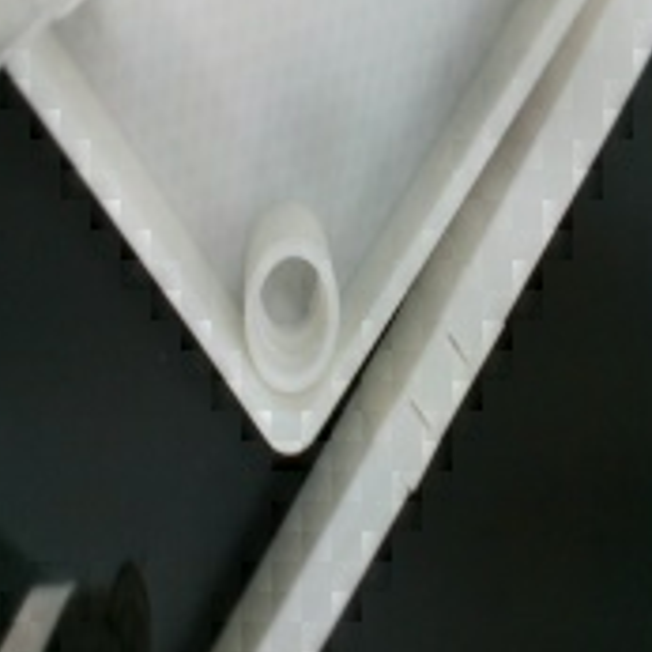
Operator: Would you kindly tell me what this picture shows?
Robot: It shows a close-up of the corner of a white, rimmed piece with a hollow round post inside it, next to a long pale strip on a dark background.
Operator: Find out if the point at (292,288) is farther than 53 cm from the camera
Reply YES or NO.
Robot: NO
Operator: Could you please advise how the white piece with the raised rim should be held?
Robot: Gently, by its outer rim
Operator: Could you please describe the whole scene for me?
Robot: A white piece with a raised edge fills the upper part of the view, its rounded corner pointing downward and a hollow tube-like post standing inside that corner. A long pale strip with a few thin dark marks runs diagonally beside it. The background is very dark, and part of another pale object shows at the lower left.
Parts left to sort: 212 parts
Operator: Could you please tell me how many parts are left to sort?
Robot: There are 212 parts left to sort.
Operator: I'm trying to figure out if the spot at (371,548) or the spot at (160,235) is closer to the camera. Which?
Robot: spot at (160,235)
